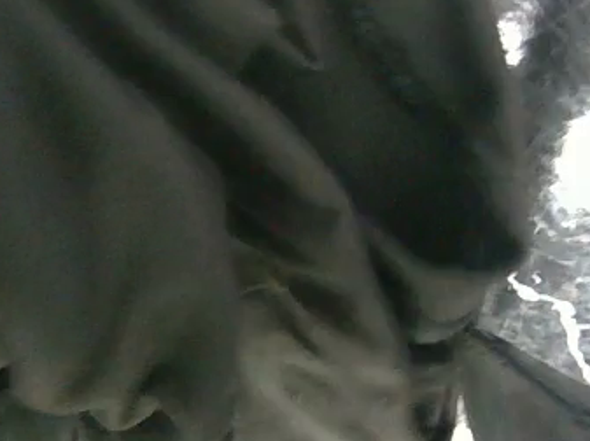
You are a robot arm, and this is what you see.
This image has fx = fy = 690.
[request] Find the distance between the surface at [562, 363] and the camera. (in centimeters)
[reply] About 15.2 cm.
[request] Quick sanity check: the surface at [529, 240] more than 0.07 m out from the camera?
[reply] Yes.
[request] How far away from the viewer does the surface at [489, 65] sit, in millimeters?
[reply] About 111 mm.
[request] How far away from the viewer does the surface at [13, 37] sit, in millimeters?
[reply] About 103 mm.
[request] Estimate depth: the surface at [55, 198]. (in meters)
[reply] About 0.108 m.
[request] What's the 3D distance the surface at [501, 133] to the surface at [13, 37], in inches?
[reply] About 3.1 in.
